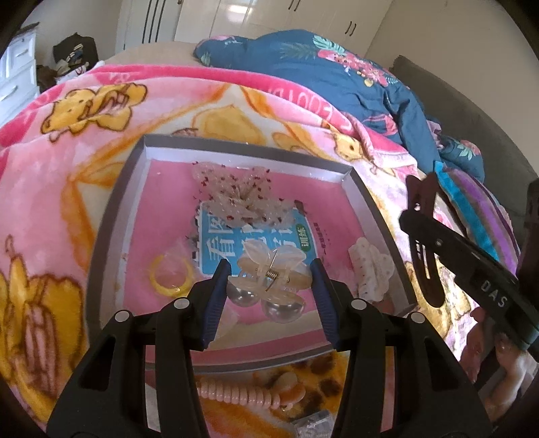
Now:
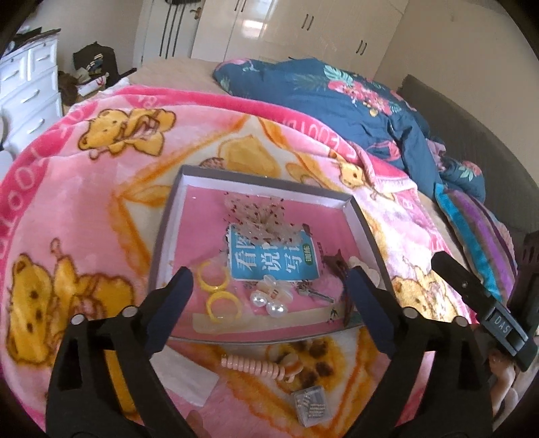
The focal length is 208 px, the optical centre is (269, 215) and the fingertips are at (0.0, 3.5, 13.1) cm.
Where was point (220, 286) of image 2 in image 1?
[182, 287]
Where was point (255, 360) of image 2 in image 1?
[238, 387]
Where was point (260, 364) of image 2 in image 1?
[245, 392]
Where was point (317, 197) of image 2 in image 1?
[311, 168]
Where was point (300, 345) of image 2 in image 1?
[298, 361]
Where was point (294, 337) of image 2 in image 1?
[289, 353]
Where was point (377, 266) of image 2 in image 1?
[388, 250]
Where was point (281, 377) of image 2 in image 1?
[275, 406]
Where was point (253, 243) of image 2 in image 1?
[231, 226]
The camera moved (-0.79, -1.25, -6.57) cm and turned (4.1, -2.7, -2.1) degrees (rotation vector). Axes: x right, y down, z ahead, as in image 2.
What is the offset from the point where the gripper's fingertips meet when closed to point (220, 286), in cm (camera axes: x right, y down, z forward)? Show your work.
Match in image 1: (182, 287)
Lens distortion: too large to triangulate
Depth by eye ≈ 20.6 cm
Right of the camera ≈ -5.2 cm
Down from the camera ≈ 7.5 cm
Offset = (right, down, depth) − fingertips = (-5.2, 7.5, 20.6) − (0.0, 3.5, 13.1) = (-5.2, 4.0, 7.5) cm
Between the fingers? no
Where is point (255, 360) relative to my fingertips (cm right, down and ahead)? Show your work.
Match in image 1: (238, 387)
Lens distortion: too large to triangulate
Depth by eye ≈ 16.7 cm
Right of the camera ≈ -1.4 cm
Down from the camera ≈ 14.3 cm
Offset = (right, down, depth) − fingertips = (-1.4, 14.3, 16.7) − (0.0, 3.5, 13.1) = (-1.4, 10.8, 3.6) cm
Between the fingers? no
